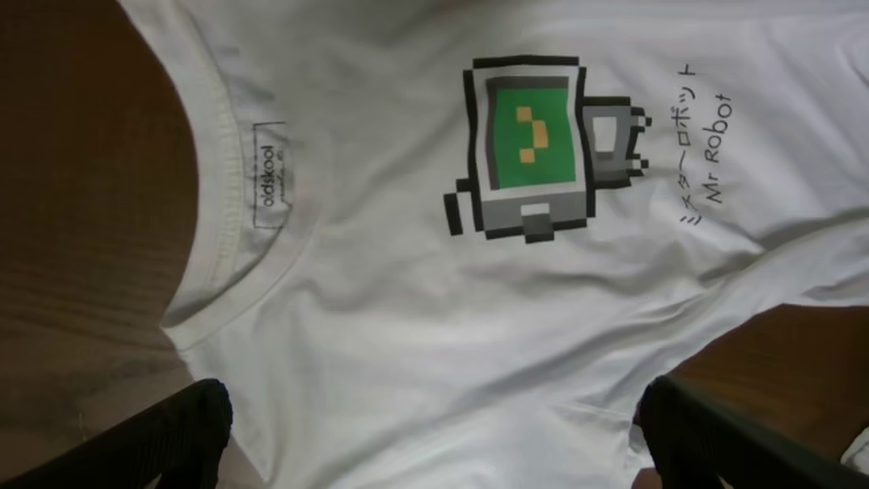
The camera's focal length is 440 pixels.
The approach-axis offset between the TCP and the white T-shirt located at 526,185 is 20 centimetres.
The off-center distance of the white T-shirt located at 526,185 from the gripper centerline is 6 centimetres to the right.
